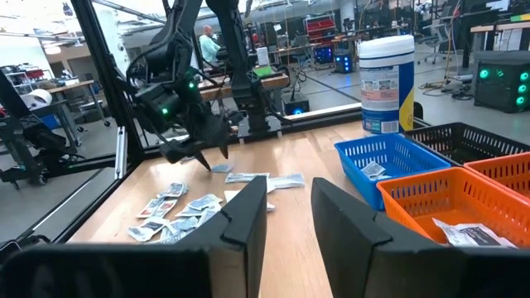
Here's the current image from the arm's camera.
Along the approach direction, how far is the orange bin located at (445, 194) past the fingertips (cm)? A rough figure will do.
around 22 centimeters
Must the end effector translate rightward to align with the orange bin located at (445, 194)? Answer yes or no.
yes
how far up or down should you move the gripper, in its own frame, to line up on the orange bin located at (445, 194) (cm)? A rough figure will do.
down 12 centimeters
